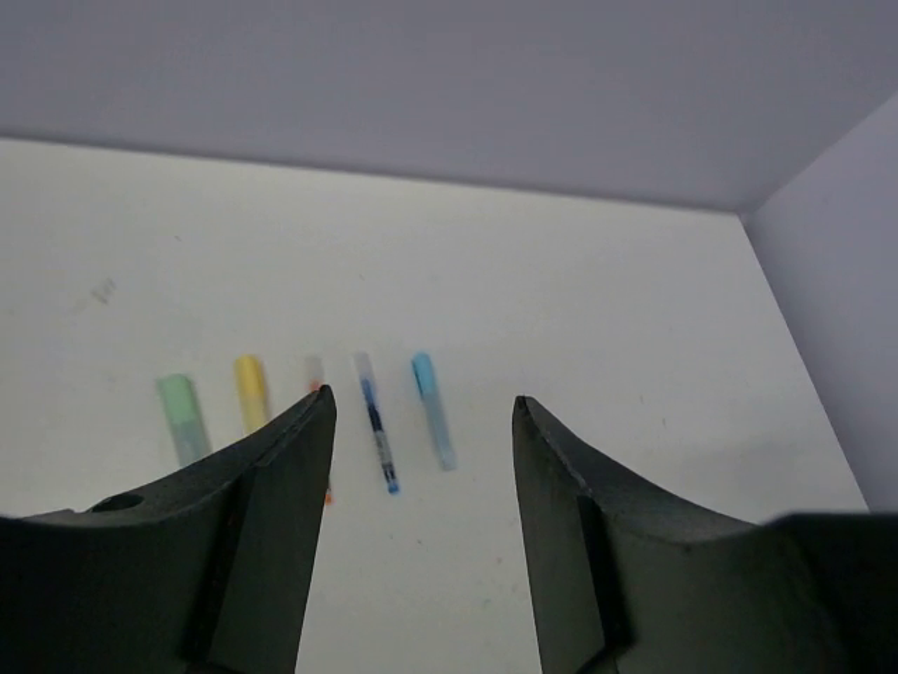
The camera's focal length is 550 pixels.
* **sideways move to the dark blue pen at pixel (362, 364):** 8 cm to the left
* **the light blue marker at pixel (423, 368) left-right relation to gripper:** left
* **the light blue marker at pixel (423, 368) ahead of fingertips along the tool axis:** 26 cm
